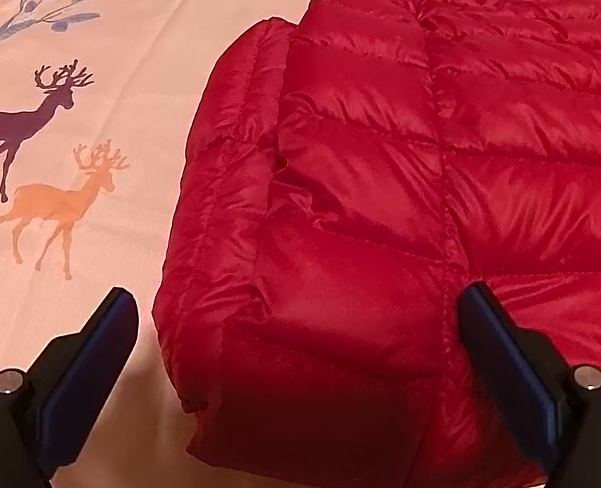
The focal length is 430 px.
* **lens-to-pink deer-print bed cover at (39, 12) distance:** 0.274 metres
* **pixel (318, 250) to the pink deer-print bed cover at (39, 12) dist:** 0.335 metres
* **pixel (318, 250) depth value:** 0.109 metres
